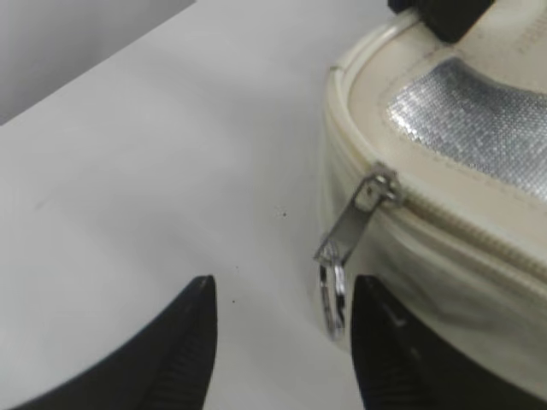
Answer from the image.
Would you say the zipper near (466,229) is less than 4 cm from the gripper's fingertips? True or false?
false
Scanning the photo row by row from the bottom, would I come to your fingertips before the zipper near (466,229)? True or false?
true
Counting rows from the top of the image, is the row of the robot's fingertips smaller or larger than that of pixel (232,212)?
larger
